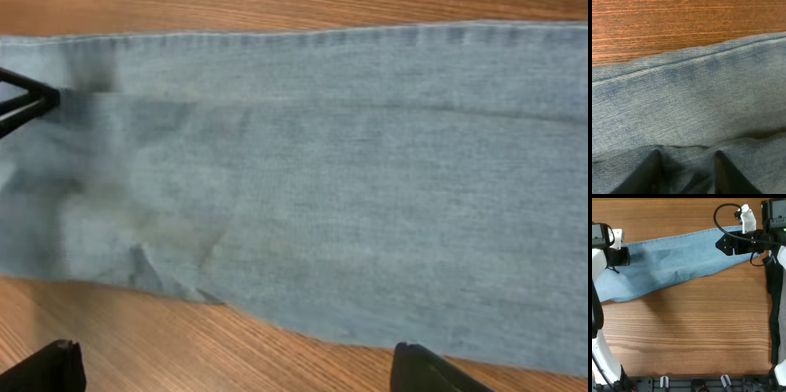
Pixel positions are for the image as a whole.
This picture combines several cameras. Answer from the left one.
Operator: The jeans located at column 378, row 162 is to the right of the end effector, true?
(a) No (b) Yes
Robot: b
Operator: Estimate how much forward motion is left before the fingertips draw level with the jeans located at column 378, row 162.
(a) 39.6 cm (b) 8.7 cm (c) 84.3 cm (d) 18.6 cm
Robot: d
